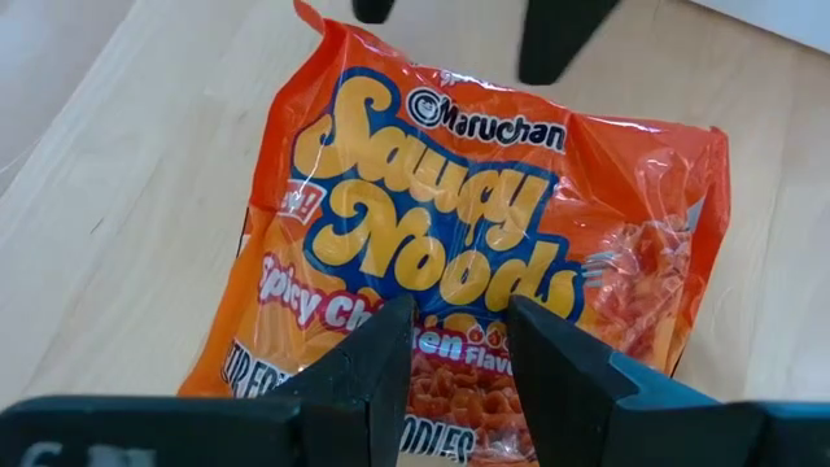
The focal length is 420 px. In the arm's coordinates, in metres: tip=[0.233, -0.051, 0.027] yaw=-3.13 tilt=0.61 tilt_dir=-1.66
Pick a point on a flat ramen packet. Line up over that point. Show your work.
Flat ramen packet: at (453, 260)
Going straight down, the gripper lands at: (457, 311)
Offset right in the picture ≈ -0.002 m
Offset up in the picture ≈ 0.012 m
Picture right, in the arm's axes = (cos(yaw), sin(yaw)) = (cos(-3.13), sin(-3.13)) = (-1.000, -0.012)
Picture up, in the arm's axes = (-sin(yaw), cos(yaw)) = (0.012, -1.000)
Move = offset right × picture right + offset up × picture up = -0.002 × (-1.000, -0.012) + 0.012 × (0.012, -1.000) = (0.002, -0.012) m
Goal = tip + move = (0.233, -0.051) + (0.002, -0.012) = (0.235, -0.063) m
Length of the move = √(0.002² + (-0.012)²) = 0.012 m
Lined up before moving (within 0.02 m)? 0.012 < 0.02, so yes
